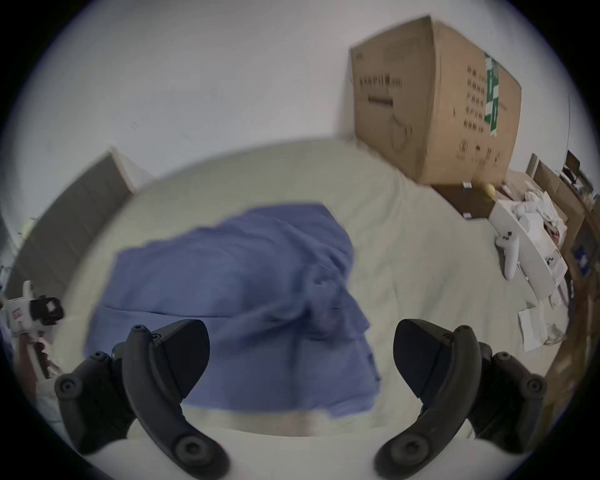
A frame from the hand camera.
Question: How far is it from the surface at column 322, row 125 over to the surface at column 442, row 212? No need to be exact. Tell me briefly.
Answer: Looks like 75 centimeters.

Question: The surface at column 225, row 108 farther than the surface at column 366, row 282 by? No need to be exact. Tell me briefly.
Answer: The surface at column 225, row 108 is 44 centimeters farther back.

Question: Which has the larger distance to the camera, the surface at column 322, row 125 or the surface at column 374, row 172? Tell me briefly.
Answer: Looks like the surface at column 322, row 125.

